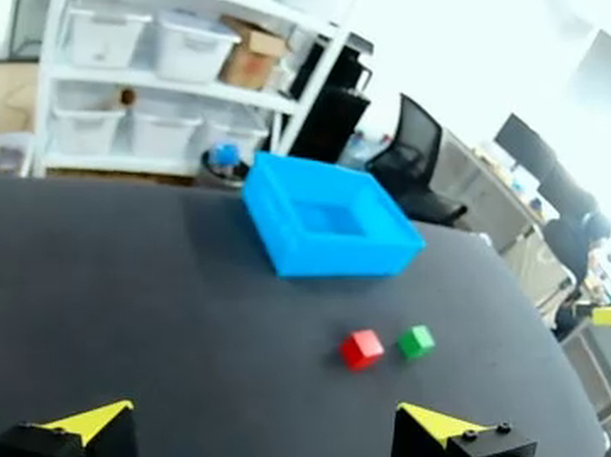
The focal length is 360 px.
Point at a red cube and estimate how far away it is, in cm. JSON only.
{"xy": [359, 349], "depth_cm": 35.7}
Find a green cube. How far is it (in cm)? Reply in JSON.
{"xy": [415, 344], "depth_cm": 40.6}
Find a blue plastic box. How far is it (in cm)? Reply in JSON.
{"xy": [325, 219], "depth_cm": 55.3}
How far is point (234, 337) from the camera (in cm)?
33.6
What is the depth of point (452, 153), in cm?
292.7
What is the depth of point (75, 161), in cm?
132.4
